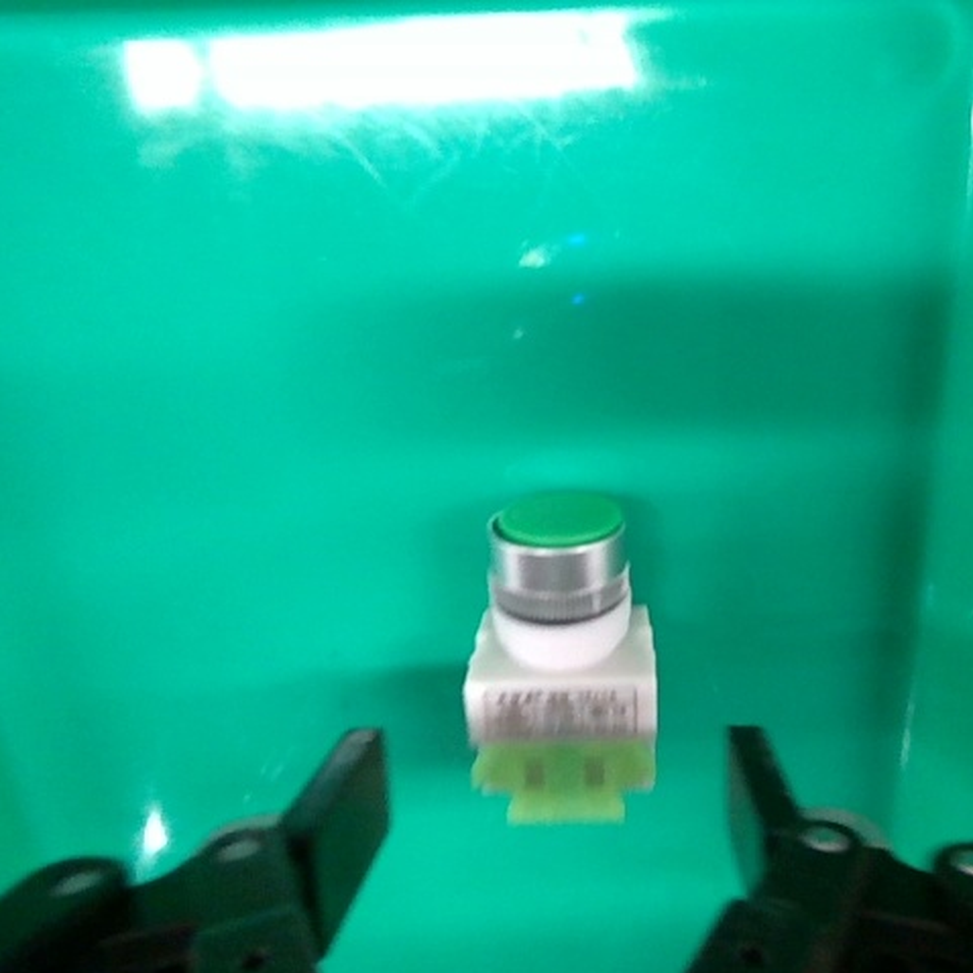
To line up on the green tray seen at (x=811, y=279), the camera view shows the gripper should go up.
To reach the green tray, the hand has to go right.
The planar move that aligns the end effector with the green-capped button is 0.0 inches left and 2.3 inches up.
